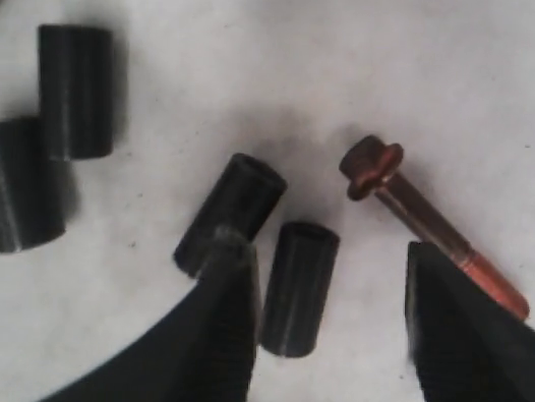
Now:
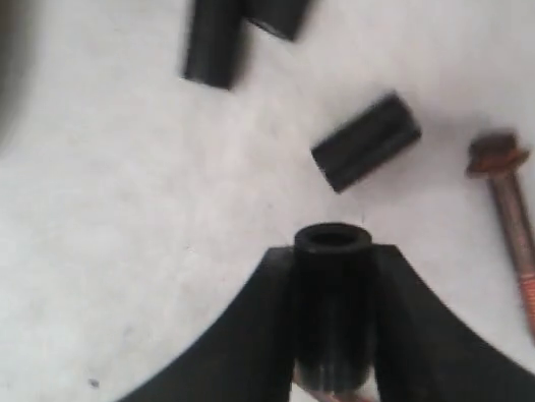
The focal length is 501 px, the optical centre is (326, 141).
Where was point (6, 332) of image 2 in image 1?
out of view
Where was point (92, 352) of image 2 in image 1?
out of view
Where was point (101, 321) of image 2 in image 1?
out of view
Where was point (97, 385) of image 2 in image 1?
out of view
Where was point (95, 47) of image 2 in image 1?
out of view
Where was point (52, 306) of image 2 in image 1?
out of view
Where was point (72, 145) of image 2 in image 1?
out of view
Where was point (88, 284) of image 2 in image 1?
out of view
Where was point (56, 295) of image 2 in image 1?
out of view
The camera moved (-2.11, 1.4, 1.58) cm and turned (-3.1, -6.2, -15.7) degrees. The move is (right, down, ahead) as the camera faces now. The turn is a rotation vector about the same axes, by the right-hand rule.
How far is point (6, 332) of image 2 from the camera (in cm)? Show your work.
Match in image 1: out of view, so can't triangulate
Depth by eye ≈ 15.8 cm
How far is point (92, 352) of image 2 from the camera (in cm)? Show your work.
Match in image 1: out of view, so can't triangulate
Depth by eye ≈ 15.7 cm
